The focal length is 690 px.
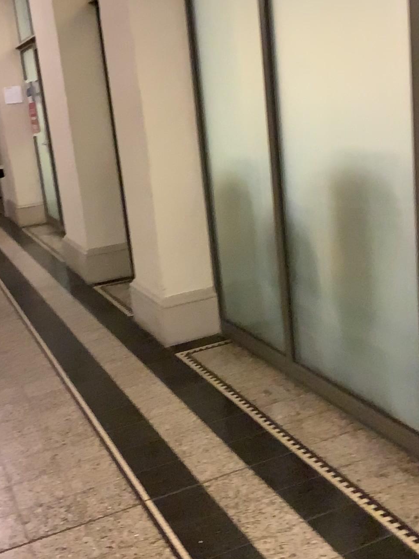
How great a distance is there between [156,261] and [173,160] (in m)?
0.59

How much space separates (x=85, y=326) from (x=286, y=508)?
240 cm

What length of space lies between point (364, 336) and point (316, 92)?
3.36 feet

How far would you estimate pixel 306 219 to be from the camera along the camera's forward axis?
3102 millimetres

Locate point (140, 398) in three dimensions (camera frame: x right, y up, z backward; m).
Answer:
(-0.34, -0.58, -3.40)

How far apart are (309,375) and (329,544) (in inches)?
48.1

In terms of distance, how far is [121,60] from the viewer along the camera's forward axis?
3.86 meters

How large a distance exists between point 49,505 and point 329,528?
1.01m

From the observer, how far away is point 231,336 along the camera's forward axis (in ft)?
13.5

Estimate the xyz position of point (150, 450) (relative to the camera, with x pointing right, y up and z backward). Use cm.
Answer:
(-24, -70, -290)

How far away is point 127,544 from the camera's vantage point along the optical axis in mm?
2323

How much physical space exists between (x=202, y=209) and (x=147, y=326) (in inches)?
30.4

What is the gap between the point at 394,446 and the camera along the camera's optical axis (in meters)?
2.74

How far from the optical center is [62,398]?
11.4ft

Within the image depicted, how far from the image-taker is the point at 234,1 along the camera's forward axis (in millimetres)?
3295

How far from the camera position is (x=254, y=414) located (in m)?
3.13

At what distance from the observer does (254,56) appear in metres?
3.14

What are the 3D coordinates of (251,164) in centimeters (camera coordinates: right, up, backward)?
(21, 58, -349)
